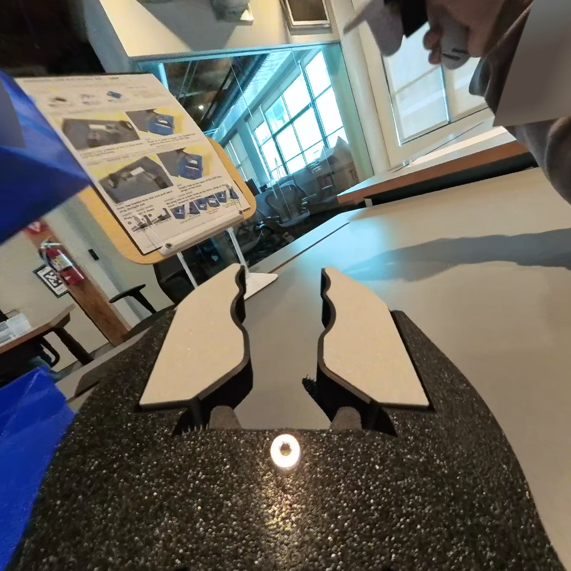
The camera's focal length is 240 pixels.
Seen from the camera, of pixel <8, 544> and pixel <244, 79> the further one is pixel <244, 79>.
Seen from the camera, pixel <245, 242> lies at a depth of 3.430 m.
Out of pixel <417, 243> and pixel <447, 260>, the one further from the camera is pixel <417, 243>.
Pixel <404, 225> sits 0.540 m from the camera.
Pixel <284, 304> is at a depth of 0.419 m.
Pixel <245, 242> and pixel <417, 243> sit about 3.160 m from each other.
